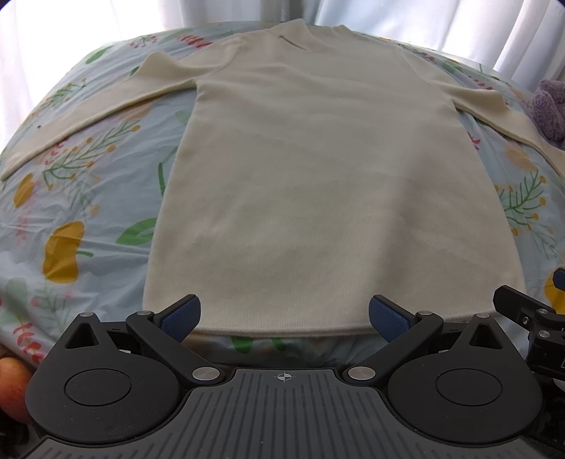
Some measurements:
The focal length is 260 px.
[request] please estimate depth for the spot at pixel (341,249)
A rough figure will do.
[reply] 0.21 m.
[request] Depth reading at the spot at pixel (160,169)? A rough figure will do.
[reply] 0.26 m.
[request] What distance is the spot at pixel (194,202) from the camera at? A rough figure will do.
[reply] 0.23 m.
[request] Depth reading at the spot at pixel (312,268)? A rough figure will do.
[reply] 0.21 m.
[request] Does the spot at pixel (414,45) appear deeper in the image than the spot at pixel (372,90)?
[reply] Yes.
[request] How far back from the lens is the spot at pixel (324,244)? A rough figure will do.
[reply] 0.22 m.
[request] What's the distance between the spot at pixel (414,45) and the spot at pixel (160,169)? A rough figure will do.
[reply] 0.68 m.
